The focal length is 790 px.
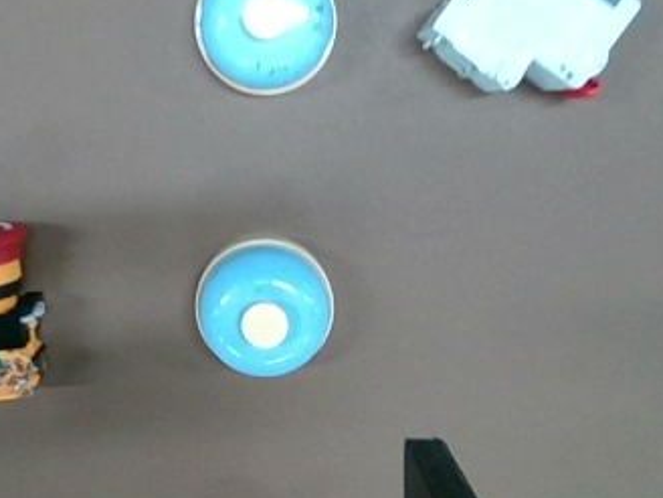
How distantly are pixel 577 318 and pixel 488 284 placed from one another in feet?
0.146

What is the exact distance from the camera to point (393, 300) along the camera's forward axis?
380 mm

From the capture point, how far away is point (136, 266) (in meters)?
0.366

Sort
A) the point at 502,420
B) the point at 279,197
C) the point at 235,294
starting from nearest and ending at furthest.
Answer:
the point at 235,294 < the point at 279,197 < the point at 502,420

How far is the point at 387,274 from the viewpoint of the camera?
0.378 metres

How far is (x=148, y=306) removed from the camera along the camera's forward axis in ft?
1.213

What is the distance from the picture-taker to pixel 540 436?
396 mm

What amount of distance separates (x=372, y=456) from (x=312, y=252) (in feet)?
0.338

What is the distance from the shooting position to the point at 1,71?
1.130 ft

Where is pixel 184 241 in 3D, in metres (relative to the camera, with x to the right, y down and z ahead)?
(-0.070, -0.003, 0.366)

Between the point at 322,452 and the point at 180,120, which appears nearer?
the point at 180,120

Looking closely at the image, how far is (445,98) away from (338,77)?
5.0 cm

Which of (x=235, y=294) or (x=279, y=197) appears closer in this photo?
(x=235, y=294)

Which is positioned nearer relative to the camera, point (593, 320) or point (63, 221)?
point (63, 221)

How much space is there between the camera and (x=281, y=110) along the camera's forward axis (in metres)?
0.361

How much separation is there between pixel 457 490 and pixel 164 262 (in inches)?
10.02

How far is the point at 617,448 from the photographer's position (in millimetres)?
401

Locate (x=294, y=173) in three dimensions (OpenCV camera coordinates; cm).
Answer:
(-1.8, -3.6, 36.6)

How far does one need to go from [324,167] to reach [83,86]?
4.68 inches

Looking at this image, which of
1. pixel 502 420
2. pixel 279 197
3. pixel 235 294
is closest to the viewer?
pixel 235 294

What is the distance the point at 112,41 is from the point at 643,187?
0.255m

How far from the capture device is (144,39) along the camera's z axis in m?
0.349

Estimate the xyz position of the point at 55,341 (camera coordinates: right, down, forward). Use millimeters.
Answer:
(-133, 45, 368)
